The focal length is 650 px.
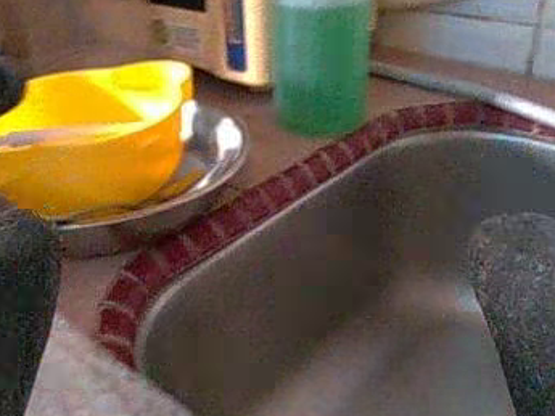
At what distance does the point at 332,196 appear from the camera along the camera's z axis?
393 millimetres

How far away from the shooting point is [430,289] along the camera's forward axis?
18.75 inches

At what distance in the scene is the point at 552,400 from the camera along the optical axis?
81 mm

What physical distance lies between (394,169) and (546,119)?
0.097 meters

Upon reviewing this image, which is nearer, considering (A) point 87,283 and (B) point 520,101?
(A) point 87,283

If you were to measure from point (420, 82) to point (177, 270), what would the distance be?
0.840 ft

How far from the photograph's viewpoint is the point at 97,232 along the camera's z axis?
0.281m

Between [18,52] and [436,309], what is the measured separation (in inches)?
14.03

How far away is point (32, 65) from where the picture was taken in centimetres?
46.6

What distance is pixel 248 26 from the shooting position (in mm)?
415

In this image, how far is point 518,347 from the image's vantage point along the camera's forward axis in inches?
3.48

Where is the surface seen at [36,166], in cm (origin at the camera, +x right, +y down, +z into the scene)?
(-10.4, -1.8, 27.2)

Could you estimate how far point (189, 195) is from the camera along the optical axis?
0.293m

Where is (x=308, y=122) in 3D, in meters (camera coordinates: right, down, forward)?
(0.018, -0.053, 0.405)

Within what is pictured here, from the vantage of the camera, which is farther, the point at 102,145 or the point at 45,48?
the point at 45,48

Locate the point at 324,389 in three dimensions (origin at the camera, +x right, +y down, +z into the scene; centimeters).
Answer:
(2.9, 11.6, 41.9)

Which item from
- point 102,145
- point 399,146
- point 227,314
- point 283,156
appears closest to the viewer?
point 102,145

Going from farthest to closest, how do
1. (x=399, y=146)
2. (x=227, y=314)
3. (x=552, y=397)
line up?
1. (x=399, y=146)
2. (x=227, y=314)
3. (x=552, y=397)

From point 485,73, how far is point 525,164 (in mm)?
103

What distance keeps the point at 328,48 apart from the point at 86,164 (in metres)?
0.169

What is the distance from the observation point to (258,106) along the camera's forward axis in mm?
441

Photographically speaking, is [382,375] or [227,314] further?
[382,375]

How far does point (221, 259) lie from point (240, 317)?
0.043m
